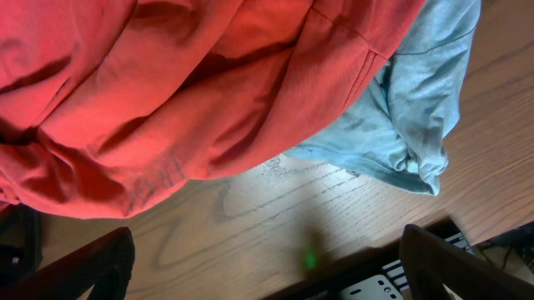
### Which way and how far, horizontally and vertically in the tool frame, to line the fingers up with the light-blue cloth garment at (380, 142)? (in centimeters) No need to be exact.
11 cm to the right, then 3 cm down

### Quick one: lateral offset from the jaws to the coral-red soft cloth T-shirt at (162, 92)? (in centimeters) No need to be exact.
9 cm to the left

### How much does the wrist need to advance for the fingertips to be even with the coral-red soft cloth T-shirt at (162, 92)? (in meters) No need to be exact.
0.15 m

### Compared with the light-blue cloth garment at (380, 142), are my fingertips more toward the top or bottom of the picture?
bottom

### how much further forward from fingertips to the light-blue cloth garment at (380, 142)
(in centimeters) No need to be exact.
17 cm

